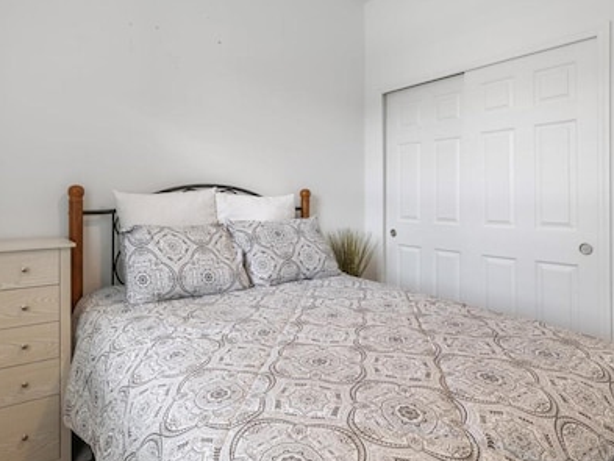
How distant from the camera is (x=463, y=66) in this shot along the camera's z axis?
2.85m

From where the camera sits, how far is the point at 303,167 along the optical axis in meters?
3.18

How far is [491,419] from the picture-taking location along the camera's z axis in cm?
97

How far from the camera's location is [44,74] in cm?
209

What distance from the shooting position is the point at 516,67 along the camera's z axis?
8.63 feet

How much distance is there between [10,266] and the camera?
1.74m

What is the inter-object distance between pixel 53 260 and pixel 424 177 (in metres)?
2.44

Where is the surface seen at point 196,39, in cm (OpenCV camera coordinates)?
(-68, -117, 258)

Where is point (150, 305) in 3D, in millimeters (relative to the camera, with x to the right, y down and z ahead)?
(-672, 315, 1863)

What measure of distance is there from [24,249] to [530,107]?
2.73m

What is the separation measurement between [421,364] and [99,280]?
1.81 m

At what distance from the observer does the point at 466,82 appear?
113 inches

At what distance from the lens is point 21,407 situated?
178cm

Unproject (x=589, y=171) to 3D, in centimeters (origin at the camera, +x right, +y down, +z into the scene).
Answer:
(148, -32, 237)

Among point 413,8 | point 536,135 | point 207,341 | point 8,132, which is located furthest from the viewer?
point 413,8

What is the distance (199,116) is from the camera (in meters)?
2.63

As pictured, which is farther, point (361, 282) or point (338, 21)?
point (338, 21)

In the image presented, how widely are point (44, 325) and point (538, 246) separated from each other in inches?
102

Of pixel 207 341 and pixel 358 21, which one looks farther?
pixel 358 21

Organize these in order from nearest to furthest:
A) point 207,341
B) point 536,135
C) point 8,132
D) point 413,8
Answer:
point 207,341
point 8,132
point 536,135
point 413,8

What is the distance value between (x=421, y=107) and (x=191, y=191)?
1809 millimetres

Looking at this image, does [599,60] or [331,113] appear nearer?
[599,60]

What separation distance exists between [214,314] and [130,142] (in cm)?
123
